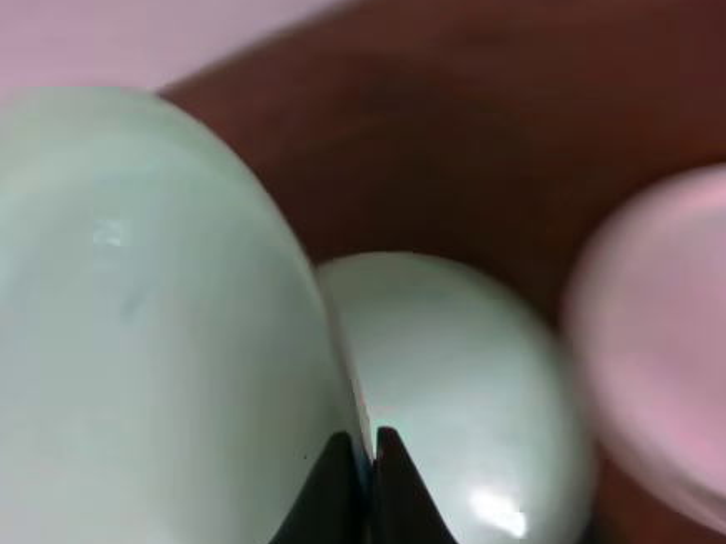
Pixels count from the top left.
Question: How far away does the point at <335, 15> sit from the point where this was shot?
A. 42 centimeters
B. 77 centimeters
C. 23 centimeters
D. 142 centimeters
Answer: A. 42 centimeters

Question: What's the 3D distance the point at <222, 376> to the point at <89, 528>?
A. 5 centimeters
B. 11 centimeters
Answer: A. 5 centimeters

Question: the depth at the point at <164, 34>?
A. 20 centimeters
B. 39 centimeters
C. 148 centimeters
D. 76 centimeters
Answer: B. 39 centimeters

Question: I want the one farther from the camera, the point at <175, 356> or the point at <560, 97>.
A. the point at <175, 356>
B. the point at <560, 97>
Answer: B. the point at <560, 97>

